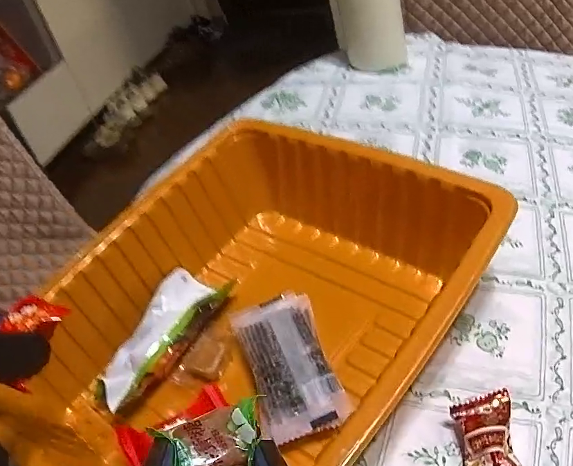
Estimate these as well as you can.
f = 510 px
Q1. Given 20 cm, is point x=522, y=52 nearer the camera than that? Write 1 for yes and 0 for no.
A1. 0

Q2. Given 50 cm, is point x=569, y=227 nearer the camera than that? Write 1 for yes and 0 for no.
A2. 1

Q3. Given 20 cm, is point x=256, y=174 nearer the camera than that? Write 1 for yes and 0 for no.
A3. 0

Q4. Given 41 cm, is point x=496, y=409 nearer the camera than that? Write 1 for yes and 0 for no.
A4. 1

Q5. Given 27 cm, is point x=547, y=132 nearer the camera than that? Write 1 for yes and 0 for no.
A5. 0

